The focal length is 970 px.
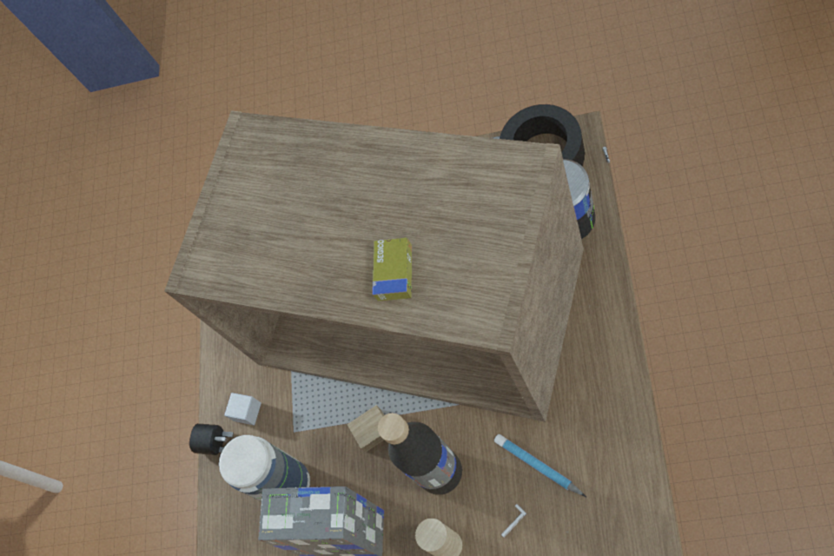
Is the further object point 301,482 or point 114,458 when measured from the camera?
point 114,458

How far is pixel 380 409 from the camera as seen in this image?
1.304 m

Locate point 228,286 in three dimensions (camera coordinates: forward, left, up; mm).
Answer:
(1109, 216, -9)

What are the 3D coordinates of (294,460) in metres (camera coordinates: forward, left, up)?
(1.255, 0.159, -0.235)

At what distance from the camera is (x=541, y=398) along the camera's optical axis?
3.918ft

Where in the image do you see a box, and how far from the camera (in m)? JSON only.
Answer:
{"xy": [321, 521], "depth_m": 1.099}

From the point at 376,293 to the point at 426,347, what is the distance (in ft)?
0.952

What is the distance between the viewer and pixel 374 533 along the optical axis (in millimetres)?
1204

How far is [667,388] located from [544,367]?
2.947ft

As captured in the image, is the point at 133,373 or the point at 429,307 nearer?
the point at 429,307

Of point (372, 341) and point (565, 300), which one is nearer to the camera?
point (565, 300)

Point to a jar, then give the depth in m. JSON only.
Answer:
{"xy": [260, 466], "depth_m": 1.159}

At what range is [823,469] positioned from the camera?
6.107 ft

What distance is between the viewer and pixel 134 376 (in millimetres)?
2324

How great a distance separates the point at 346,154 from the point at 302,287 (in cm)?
17.1

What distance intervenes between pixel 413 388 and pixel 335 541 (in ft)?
0.836

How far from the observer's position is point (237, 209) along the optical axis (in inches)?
45.18

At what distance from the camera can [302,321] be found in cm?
137.1

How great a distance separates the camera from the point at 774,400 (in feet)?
6.343
